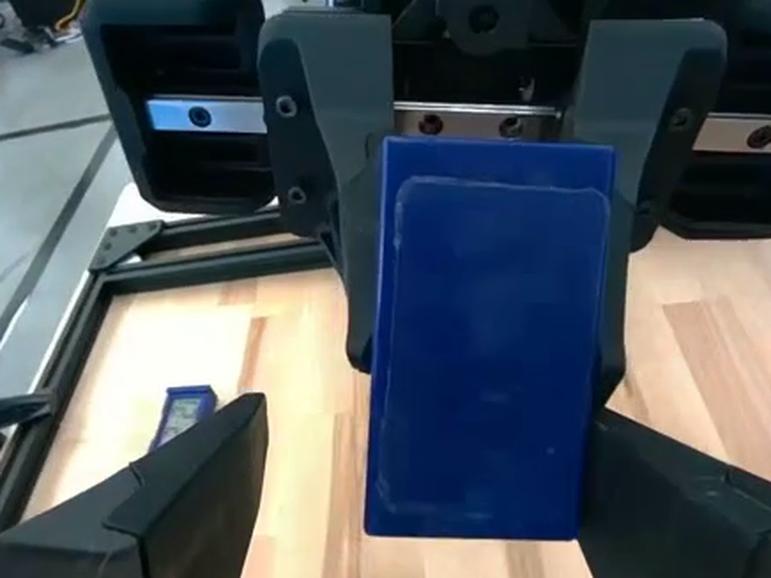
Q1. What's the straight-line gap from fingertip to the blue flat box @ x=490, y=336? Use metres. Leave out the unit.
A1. 0.033

